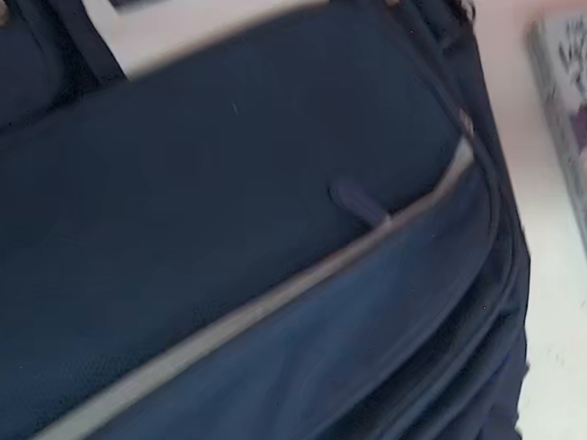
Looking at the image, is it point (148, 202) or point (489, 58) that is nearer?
point (148, 202)

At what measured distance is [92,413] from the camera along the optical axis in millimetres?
252

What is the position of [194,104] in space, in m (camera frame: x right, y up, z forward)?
(-0.040, 0.048, 0.290)

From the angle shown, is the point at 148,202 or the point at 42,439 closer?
the point at 42,439

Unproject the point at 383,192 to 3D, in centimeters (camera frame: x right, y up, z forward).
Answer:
(4.8, 1.3, 29.3)

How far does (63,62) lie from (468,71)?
0.213 metres

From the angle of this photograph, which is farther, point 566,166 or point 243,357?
point 566,166

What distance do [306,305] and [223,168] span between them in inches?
2.80

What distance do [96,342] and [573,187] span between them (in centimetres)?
28.8

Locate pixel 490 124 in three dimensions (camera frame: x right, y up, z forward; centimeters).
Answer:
(12.4, 5.8, 34.3)

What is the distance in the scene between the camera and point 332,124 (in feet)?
0.976

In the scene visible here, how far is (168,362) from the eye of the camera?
260mm

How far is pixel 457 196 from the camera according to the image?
0.965ft

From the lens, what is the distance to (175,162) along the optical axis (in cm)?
28.2

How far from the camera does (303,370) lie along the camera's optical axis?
0.869 ft

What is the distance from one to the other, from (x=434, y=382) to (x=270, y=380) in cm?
8.2

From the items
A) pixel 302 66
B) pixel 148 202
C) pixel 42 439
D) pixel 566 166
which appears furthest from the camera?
pixel 566 166

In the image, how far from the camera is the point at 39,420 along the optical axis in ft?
0.826

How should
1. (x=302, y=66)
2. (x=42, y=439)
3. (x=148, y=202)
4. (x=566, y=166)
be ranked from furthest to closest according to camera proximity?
(x=566, y=166) > (x=302, y=66) > (x=148, y=202) > (x=42, y=439)

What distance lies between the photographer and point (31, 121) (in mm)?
283

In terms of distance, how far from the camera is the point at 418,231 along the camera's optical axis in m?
0.282

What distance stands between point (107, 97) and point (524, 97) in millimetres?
252

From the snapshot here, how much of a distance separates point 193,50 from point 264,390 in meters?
0.153
